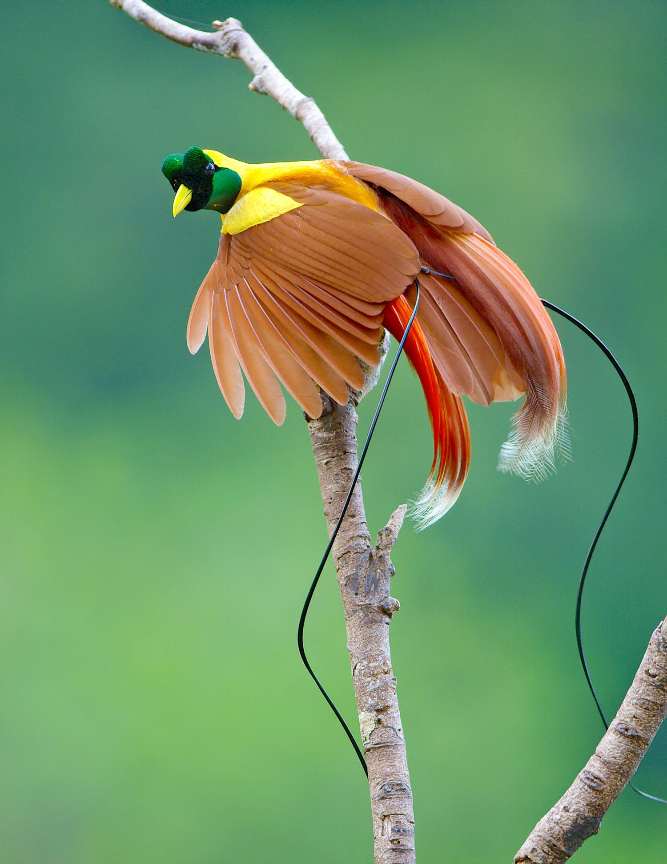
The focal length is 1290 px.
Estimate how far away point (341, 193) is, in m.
0.773
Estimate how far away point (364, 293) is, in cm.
71.2
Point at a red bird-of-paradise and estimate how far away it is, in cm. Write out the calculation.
Position in the image: (359, 289)
Edge pixels: (162, 171), (563, 416)
Size in the image = √((563 - 162)² + (416 - 171)²) = 470 px
Physical size ≈ 27.0 cm
Distance = focal length · physical size / size in the image = 1290 · 27.0 / 470 = 74.1 cm
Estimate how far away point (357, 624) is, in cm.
70.7
